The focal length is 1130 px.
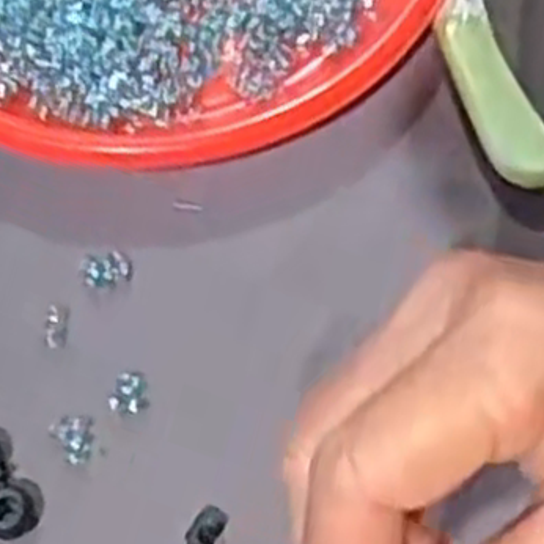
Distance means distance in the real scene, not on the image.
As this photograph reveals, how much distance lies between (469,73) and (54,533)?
20.9cm

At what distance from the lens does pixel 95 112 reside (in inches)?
15.46

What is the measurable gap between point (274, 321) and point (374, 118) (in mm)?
81

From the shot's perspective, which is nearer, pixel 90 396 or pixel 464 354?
pixel 464 354

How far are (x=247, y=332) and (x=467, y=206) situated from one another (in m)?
0.088

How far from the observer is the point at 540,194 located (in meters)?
0.385

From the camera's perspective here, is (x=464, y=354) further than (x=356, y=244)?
No

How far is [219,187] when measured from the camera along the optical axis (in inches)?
15.18

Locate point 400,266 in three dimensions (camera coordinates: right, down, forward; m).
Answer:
(0.043, -0.002, 0.383)

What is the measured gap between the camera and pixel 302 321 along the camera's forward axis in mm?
376

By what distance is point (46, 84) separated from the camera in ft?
1.303

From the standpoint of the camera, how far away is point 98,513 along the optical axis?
350 mm

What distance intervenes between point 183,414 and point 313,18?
0.501 feet

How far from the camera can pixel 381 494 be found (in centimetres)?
20.2

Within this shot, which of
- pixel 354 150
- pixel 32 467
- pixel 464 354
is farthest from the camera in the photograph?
pixel 354 150

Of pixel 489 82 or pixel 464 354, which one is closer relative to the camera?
pixel 464 354

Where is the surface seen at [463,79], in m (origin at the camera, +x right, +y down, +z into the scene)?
(0.067, -0.068, 0.398)

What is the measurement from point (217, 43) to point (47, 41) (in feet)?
0.201

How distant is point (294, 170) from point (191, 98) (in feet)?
0.152

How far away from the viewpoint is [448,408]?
20.0cm

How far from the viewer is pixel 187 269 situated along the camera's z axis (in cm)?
37.8

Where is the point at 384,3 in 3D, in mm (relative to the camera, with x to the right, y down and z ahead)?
(41, -97, 407)

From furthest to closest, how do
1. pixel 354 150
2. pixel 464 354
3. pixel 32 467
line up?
pixel 354 150 > pixel 32 467 > pixel 464 354
